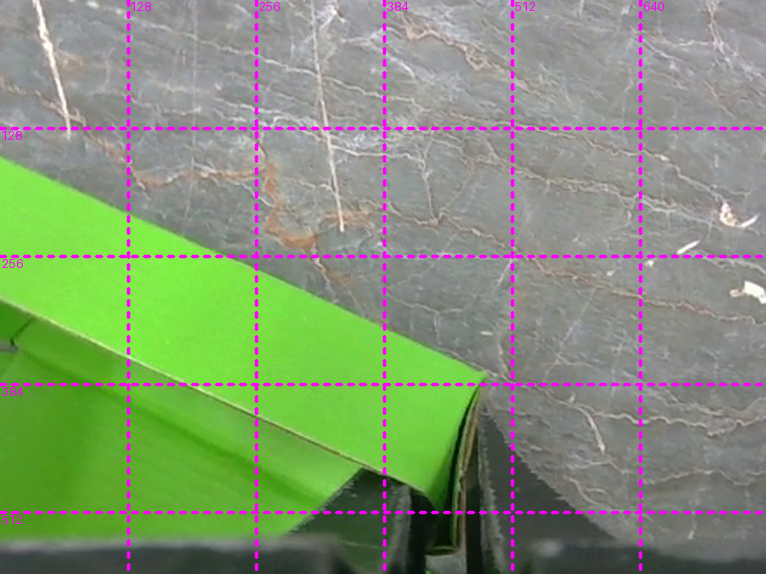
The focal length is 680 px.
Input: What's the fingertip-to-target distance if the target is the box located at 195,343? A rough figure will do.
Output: 0.06 meters.
